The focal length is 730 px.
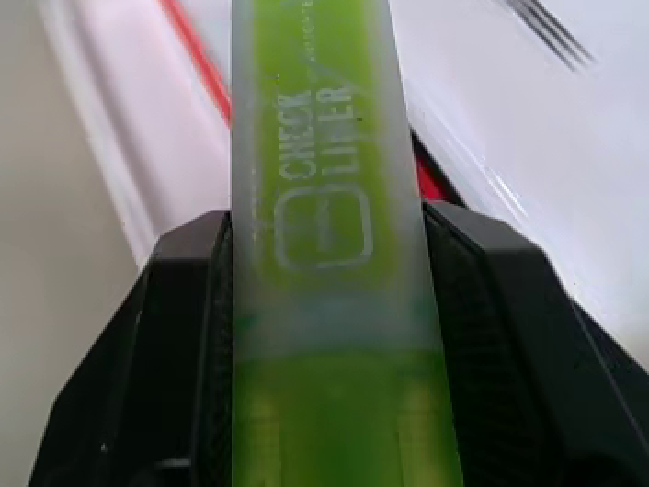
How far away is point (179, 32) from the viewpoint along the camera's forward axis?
9.30 inches

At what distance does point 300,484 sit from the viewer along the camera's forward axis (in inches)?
3.05

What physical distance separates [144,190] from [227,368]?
0.13 meters

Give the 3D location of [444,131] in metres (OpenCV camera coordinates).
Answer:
(0.036, -0.035, 0.224)

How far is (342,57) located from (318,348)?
1.71 inches

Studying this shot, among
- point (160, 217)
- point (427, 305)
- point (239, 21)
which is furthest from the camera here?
point (160, 217)

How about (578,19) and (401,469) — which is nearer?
(401,469)

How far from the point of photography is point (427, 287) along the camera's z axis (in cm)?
8.6

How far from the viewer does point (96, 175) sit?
0.648ft

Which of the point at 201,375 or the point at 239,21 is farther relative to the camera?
the point at 239,21

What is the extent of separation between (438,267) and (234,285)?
0.079 ft

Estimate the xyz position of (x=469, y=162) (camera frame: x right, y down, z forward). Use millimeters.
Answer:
(43, -24, 221)

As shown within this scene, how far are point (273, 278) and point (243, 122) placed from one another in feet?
0.08

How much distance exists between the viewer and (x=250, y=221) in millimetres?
91

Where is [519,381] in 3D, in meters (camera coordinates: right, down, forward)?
(0.016, 0.012, 0.065)

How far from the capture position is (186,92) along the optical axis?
0.22 m

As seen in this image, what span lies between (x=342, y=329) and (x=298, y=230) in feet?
0.04

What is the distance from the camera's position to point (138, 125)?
0.21m

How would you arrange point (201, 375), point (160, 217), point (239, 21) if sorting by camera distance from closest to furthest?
point (201, 375), point (239, 21), point (160, 217)

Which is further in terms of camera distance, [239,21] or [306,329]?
[239,21]

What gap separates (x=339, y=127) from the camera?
0.10 metres

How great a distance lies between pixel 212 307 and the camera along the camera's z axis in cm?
7.2
